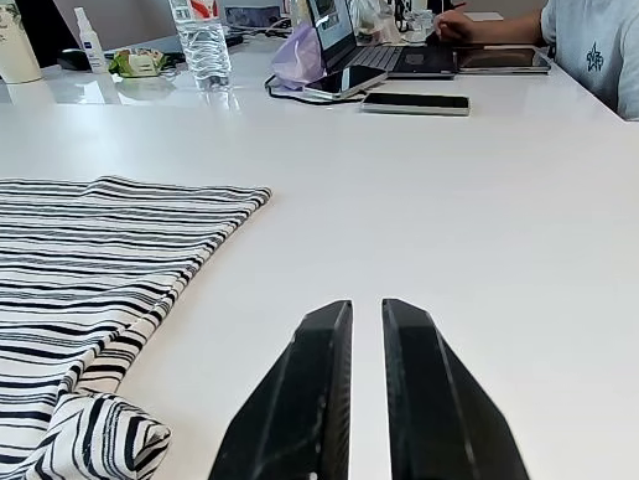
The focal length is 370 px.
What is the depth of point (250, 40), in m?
1.124
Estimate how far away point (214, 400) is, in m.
0.185
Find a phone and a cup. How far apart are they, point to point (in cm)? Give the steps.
Phone: at (414, 104), depth ≈ 55.9 cm
Cup: at (5, 35), depth ≈ 73.7 cm
Gap across the image ≈ 84.4 cm
Depth gap = 73.7 - 55.9 = 17.8 cm
Total distance = sqrt(gap across the image^2 + depth gap^2) = sqrt(84.4^2 + 17.8^2) = 86.3 cm
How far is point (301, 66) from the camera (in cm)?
64.5
